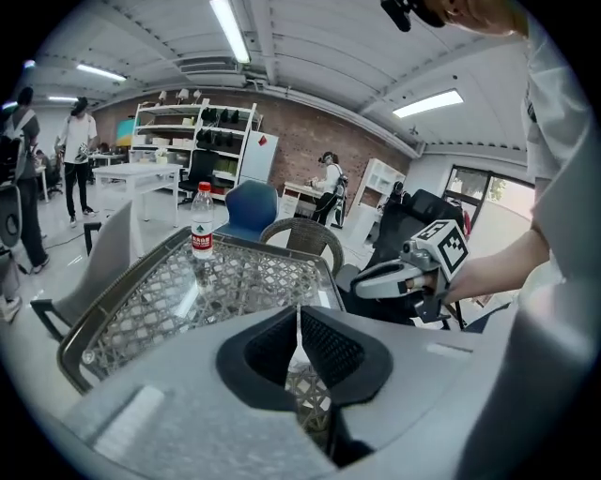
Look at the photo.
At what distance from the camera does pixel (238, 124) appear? 7.9 ft
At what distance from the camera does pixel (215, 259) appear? 1.4 ft
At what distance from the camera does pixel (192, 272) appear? 1.1 ft
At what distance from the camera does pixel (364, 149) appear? 9.5 ft
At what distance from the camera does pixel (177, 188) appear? 4.4 ft
